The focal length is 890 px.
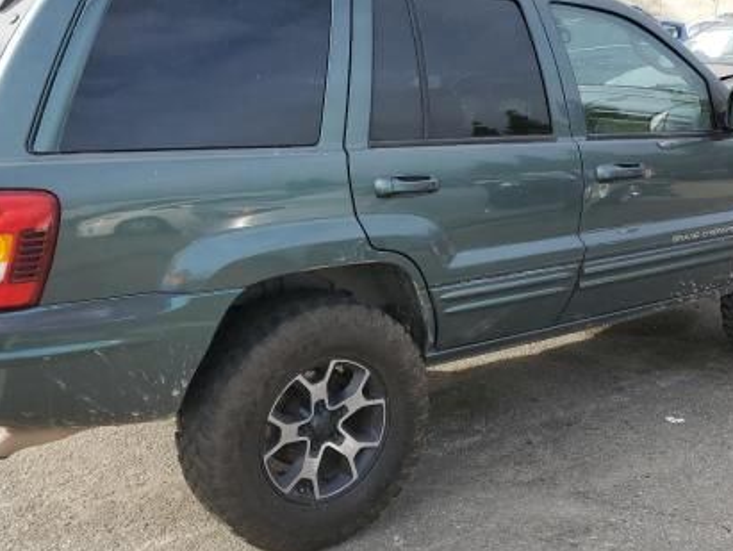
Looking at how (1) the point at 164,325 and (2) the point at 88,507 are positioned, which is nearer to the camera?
(1) the point at 164,325

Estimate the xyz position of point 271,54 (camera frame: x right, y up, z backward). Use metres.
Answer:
(-0.30, 0.69, -2.78)

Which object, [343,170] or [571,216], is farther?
[571,216]

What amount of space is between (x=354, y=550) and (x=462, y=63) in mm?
1737

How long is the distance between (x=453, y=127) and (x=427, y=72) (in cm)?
21

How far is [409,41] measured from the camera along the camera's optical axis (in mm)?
3058

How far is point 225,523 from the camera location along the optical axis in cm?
283

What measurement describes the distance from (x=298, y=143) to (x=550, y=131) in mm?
1098

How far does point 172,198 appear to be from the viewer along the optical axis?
252 cm

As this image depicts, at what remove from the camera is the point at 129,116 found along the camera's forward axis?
8.29ft

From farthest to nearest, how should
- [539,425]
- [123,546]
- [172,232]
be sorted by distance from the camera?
[539,425], [123,546], [172,232]

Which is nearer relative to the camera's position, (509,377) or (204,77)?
(204,77)

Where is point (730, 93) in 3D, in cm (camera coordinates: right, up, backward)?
(163, 82, -402)

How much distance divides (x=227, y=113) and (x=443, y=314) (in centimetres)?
106

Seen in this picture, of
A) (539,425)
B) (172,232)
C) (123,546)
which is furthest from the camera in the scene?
(539,425)

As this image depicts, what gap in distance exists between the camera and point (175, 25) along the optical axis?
263cm

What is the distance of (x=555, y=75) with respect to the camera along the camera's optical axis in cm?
342

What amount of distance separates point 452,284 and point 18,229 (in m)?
1.47

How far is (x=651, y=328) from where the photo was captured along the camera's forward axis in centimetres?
525

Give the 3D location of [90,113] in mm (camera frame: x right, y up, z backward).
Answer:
(-773, 454, -2480)

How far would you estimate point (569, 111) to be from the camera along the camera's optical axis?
344cm

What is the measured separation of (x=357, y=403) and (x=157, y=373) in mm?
722

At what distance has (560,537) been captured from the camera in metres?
3.09
